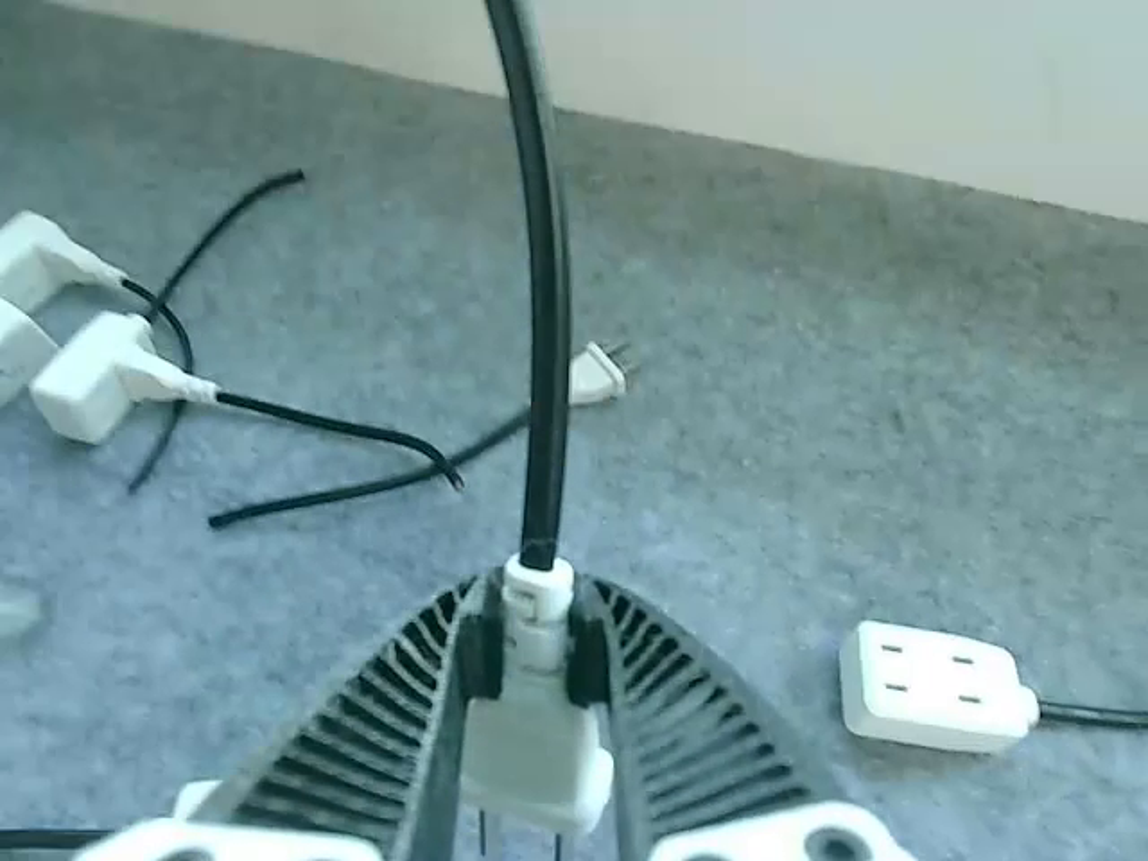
1. How wide does the hand have to open to take the white outlet socket?
33 millimeters
2. How far from the camera would you say the white outlet socket is?
235 millimeters
3. Estimate, in the real 3D scene, the distance from the white two-prong plug located at (533,727) to the white outlet socket located at (933,686).
155 millimeters
